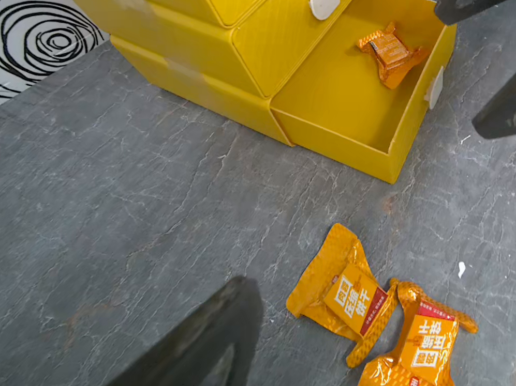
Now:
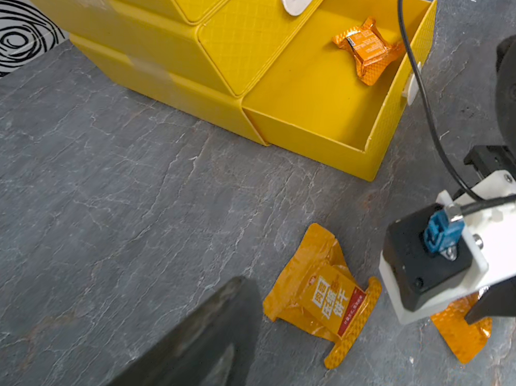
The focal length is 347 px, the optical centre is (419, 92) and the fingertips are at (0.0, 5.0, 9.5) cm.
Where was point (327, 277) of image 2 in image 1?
[350, 277]
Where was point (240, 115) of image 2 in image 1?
[268, 116]
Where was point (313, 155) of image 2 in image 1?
[336, 156]
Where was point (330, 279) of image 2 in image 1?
[353, 279]
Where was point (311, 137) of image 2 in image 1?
[335, 138]
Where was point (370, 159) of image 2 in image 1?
[393, 161]
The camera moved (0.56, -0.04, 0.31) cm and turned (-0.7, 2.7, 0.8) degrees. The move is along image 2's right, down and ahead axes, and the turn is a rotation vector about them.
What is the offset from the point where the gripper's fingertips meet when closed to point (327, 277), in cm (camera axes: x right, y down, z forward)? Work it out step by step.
In image 1: (350, 277)
Lens distortion: small
Corrected for the turn = (350, 277) rotated by (0.7, -2.7, -0.8) degrees = (336, 275)
Disparity in x = 336 - 327 = 9 px, too small to triangulate
Depth by eye ~ 26.5 cm
Right of the camera ~ -7.0 cm
Down from the camera ~ 13.2 cm
From the fingertips = (right, down, depth) - fingertips = (-7.0, 13.2, 26.5) - (0.0, 5.0, 9.5) = (-7.0, 8.2, 17.0) cm
Is that point where the fingertips would close? no
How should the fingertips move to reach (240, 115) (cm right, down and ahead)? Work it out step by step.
In image 1: (268, 116)
Lens distortion: small
Corrected for the turn = (268, 116) rotated by (0.7, -2.7, -0.8) degrees = (249, 114)
Disparity in x = 249 - 240 = 9 px, too small to triangulate
Depth by eye ~ 30.0 cm
Right of the camera ~ -15.5 cm
Down from the camera ~ 1.8 cm
From the fingertips = (right, down, depth) - fingertips = (-15.5, 1.8, 30.0) - (0.0, 5.0, 9.5) = (-15.5, -3.2, 20.5) cm
Is that point where the fingertips would close? no
